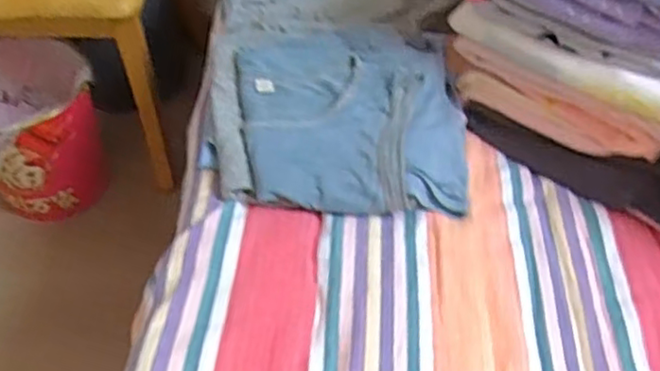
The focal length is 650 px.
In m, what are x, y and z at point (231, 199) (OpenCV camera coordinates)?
(-0.095, 0.013, 0.631)

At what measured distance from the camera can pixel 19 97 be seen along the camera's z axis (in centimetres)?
119.3

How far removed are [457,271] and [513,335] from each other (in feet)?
0.26

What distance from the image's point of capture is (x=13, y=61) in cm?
115.7

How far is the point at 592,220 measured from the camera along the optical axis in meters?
0.65

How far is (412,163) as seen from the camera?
64.3 cm

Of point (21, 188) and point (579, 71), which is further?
point (21, 188)

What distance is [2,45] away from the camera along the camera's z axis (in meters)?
1.13

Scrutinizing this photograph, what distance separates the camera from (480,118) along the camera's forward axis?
2.426 feet

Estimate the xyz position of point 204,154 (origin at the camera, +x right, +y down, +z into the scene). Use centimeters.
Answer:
(-12.9, -3.2, 67.4)

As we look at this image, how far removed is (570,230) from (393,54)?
10.64 inches

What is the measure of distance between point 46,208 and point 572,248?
2.942 feet

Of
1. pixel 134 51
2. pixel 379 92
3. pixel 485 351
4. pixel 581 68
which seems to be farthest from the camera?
pixel 134 51

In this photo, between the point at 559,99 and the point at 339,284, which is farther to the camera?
the point at 559,99

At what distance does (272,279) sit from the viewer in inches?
23.21

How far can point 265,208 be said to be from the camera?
0.64 metres

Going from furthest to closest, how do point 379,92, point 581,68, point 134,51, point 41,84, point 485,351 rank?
point 41,84
point 134,51
point 379,92
point 581,68
point 485,351

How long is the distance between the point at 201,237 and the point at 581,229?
1.217 ft

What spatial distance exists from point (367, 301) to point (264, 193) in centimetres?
14.3

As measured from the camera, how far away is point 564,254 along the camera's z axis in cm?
62.6

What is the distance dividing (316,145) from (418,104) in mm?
119

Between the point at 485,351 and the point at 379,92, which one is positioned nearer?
the point at 485,351

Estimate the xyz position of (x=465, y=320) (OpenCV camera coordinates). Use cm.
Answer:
(12.0, 11.9, 57.4)
